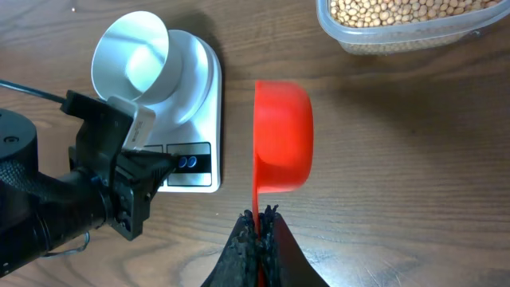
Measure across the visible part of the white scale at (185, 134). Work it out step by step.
Real size: about 21.2 cm
Edge pixels: (182, 191), (184, 31)
Size in the image = sqrt((184 - 182)^2 + (191 - 31)^2) = 160 px
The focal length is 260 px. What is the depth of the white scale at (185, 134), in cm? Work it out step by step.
Depth = focal length * real size / size in the image = 260 * 21.2 / 160 = 34.5 cm
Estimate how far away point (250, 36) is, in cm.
35.4
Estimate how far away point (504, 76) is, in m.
0.248
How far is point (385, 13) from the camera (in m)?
0.242
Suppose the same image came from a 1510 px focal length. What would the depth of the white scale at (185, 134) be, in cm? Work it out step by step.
Depth = focal length * real size / size in the image = 1510 * 21.2 / 160 = 200.1 cm
